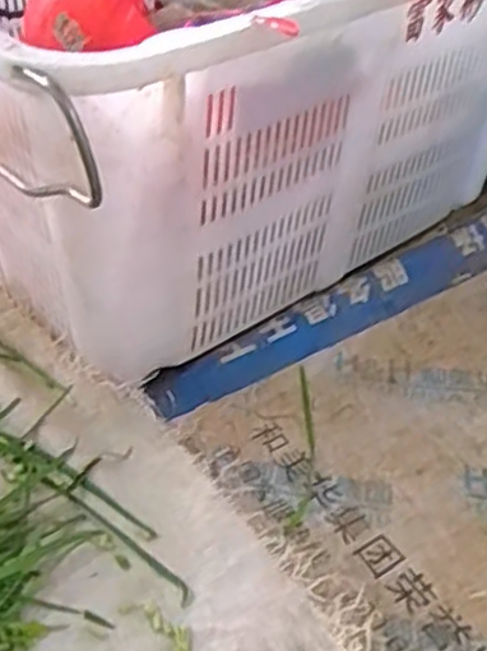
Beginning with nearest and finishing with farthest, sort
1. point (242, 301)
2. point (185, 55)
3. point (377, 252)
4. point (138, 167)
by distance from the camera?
point (185, 55)
point (138, 167)
point (242, 301)
point (377, 252)

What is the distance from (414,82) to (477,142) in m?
0.18

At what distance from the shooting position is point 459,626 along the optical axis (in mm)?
622

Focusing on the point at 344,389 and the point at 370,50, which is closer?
the point at 370,50

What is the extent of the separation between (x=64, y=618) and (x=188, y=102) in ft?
1.27

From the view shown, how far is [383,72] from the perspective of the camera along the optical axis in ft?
2.32

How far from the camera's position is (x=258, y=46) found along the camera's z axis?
0.56m

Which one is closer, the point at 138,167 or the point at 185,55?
the point at 185,55

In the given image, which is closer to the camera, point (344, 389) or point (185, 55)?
point (185, 55)

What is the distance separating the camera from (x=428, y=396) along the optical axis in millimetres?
783

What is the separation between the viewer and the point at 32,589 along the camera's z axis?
2.012 ft

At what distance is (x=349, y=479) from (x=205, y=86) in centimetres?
35.7

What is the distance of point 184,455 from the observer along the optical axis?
677 millimetres

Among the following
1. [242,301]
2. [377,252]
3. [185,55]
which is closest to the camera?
[185,55]

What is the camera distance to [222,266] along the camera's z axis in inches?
28.43

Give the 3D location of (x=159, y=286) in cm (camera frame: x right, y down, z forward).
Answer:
(-7.3, -3.4, 69.7)

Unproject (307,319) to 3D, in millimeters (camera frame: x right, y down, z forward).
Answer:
(65, -7, 833)

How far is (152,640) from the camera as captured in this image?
0.60m

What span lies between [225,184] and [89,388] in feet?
0.73

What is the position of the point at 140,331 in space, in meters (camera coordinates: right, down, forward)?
(-0.092, 0.005, 0.720)

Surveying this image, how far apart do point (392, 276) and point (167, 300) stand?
0.30 metres

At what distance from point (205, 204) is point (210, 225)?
2.4 cm

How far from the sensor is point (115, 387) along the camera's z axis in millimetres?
709
